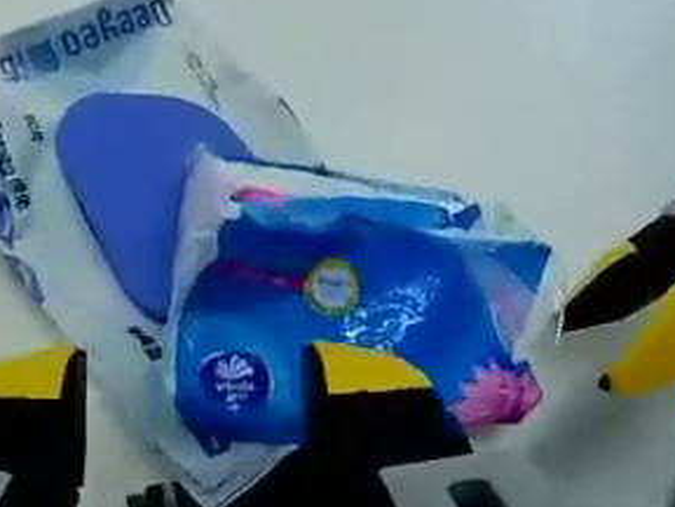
How much distance separates the camera from the blue tissue pack at pixel (369,299)?
16.2 cm
Can you tell how far the white round table at pixel (418,19) is from the camera?
31.7 cm
Depth check: which is nearer the camera, point (416,34) or point (94,308)?
point (94,308)
For my depth test, please say which of point (446,8) and point (462,179) is the farther object.
point (446,8)
How far into the scene is point (319,383), counting from the camera?
9.9 cm
At what distance from the camera does point (90,5) appear?
18.5 cm
